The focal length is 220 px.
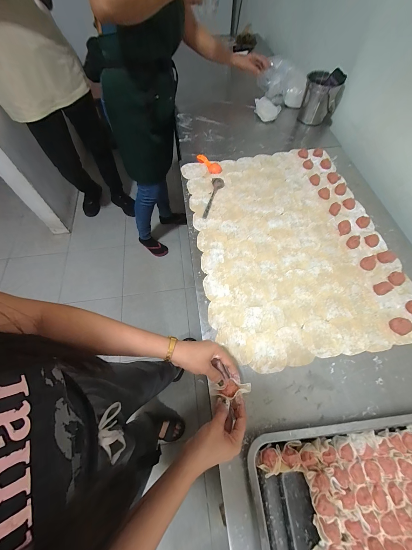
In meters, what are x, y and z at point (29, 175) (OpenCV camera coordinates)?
(-1.146, -0.646, 1.436)

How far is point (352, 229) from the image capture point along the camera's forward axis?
62.3 centimetres

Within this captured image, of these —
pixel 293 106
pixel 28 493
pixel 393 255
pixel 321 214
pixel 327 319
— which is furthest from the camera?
pixel 293 106

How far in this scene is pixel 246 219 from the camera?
25.49 inches

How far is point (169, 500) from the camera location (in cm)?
29.1

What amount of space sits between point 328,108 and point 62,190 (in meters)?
1.65

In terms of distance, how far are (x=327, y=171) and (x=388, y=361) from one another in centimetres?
58.7

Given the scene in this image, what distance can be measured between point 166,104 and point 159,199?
425mm

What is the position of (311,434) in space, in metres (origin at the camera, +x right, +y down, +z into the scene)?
(0.175, 0.264, 0.366)

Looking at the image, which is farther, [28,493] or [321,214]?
[321,214]

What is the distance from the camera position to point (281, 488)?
0.37 meters

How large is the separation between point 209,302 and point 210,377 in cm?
17.2

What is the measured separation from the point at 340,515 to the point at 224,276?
0.45 metres

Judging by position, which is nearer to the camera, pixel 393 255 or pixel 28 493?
pixel 28 493

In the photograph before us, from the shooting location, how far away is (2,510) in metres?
0.14

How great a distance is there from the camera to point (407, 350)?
47.1 cm

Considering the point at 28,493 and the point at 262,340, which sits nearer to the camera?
the point at 28,493

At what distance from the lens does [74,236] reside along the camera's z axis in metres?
1.64

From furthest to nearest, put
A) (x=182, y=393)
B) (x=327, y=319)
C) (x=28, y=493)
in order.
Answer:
1. (x=182, y=393)
2. (x=327, y=319)
3. (x=28, y=493)

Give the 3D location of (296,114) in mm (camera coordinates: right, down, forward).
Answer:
(374, -661, 912)

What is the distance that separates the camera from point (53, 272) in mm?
1494

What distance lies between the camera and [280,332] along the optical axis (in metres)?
0.49

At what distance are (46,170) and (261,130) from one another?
1.40 m
